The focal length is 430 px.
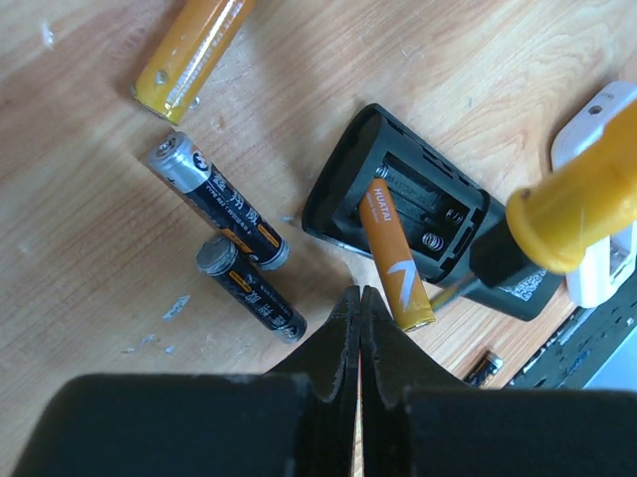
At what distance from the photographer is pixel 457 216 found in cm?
14.4

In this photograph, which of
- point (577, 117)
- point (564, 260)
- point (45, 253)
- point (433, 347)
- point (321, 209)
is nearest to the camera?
point (564, 260)

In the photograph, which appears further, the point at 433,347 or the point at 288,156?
the point at 433,347

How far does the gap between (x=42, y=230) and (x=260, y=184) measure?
4.8 cm

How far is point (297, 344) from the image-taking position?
148mm

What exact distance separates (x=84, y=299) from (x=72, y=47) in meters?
0.055

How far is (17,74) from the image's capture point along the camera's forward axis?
8.2 centimetres

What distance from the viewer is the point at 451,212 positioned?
0.144m

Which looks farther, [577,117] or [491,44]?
[577,117]

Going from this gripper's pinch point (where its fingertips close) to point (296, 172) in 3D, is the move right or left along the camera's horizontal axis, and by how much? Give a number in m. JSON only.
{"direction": "left", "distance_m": 0.020}

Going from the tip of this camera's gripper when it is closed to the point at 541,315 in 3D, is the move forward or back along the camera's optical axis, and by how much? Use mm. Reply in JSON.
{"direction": "forward", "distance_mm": 98}

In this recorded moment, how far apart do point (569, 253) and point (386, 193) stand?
0.055 metres

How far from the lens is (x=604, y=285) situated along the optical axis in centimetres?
22.2

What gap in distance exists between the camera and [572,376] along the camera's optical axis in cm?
31.4

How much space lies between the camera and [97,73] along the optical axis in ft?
0.286

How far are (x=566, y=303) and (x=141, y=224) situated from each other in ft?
0.846

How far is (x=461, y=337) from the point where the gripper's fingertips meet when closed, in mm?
87

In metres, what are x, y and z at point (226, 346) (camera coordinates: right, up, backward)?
(-0.027, -0.033, -0.133)

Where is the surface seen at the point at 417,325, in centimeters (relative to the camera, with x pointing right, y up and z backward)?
(2.6, -2.3, -11.0)

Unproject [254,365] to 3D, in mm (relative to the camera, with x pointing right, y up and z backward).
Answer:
(-20, -41, -143)

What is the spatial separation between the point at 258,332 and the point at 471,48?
4.39 inches

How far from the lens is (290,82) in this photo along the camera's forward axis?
0.350 feet

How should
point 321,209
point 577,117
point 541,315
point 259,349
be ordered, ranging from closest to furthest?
point 321,209, point 259,349, point 577,117, point 541,315

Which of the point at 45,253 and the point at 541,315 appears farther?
the point at 541,315

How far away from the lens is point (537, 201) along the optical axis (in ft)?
0.236

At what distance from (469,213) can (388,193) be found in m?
0.040

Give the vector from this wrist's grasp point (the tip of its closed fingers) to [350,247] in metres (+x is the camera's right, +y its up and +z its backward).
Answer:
(-0.004, 0.016, 0.021)
